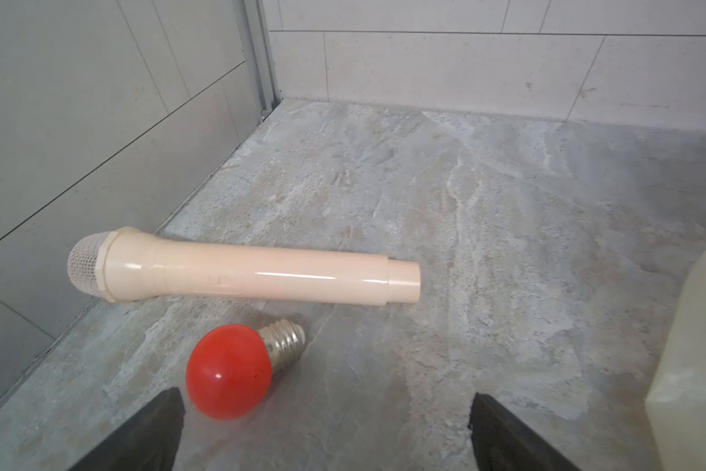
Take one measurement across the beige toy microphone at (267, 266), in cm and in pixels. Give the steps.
Real span ≈ 22.3 cm
Edges: (67, 264), (419, 268)
Apparent span = √((419 - 67)² + (268 - 264)²) = 352 px
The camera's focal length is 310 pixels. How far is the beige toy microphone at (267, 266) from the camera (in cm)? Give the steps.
Depth = focal length × real span / apparent span = 310 × 22.3 / 352 = 19.6 cm
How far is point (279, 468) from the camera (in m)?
0.149
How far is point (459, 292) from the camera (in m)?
0.202
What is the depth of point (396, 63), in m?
0.396
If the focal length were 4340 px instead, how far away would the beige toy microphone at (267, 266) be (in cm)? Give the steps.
Depth = focal length × real span / apparent span = 4340 × 22.3 / 352 = 274.9 cm
